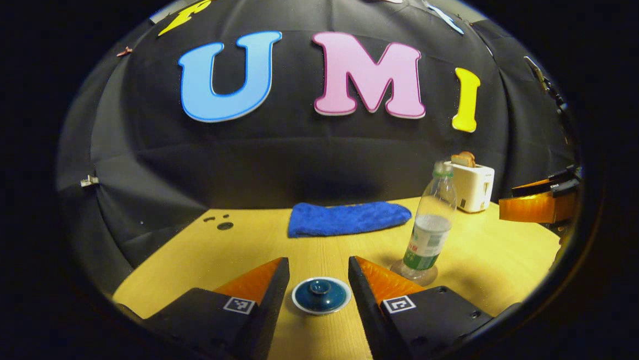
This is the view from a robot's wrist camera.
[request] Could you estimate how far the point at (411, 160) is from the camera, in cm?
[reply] It's about 53.2cm away.
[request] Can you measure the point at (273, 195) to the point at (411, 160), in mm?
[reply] About 478mm, straight-line.
